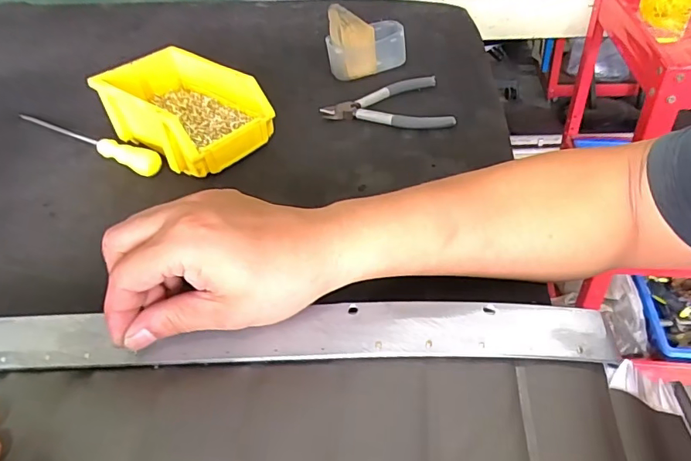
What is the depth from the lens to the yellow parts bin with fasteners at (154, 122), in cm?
49.3
